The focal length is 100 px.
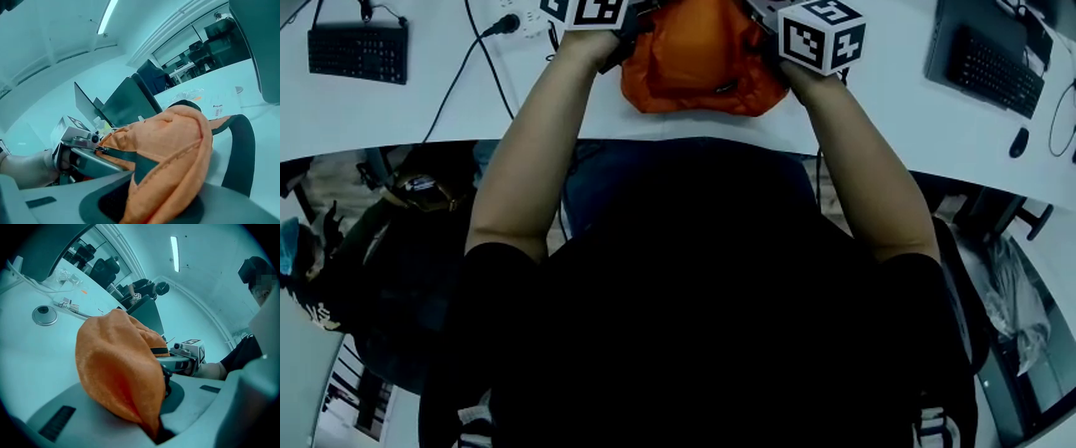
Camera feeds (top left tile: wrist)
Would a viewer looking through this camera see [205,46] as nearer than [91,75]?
Yes

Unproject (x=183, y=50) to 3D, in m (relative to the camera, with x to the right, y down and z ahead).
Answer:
(1.316, -1.917, 2.597)

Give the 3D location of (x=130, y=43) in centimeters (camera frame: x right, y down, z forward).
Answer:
(-36.3, -241.7, 312.2)

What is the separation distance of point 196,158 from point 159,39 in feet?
11.209

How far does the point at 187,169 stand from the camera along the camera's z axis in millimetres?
60

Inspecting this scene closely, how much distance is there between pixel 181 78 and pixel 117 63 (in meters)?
2.343

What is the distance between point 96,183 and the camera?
64 millimetres

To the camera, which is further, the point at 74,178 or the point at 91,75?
the point at 91,75

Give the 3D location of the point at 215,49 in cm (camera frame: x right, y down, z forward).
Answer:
(74.5, -65.0, 74.9)

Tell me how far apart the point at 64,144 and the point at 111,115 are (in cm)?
68.6

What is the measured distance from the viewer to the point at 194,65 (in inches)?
81.49

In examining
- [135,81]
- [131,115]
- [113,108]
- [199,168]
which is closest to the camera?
[199,168]

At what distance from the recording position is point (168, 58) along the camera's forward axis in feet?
10.023

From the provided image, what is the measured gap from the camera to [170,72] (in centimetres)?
310.0

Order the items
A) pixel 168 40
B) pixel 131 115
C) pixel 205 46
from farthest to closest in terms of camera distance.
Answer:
pixel 168 40 → pixel 205 46 → pixel 131 115

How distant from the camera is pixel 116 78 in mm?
3083

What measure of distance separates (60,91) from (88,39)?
1785mm

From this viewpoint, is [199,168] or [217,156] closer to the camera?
[199,168]

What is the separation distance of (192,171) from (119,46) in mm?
4336

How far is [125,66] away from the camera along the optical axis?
11.026 ft

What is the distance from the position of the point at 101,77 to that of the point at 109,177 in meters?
3.208

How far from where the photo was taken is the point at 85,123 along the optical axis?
237.3 centimetres

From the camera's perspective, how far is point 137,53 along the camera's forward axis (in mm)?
2953
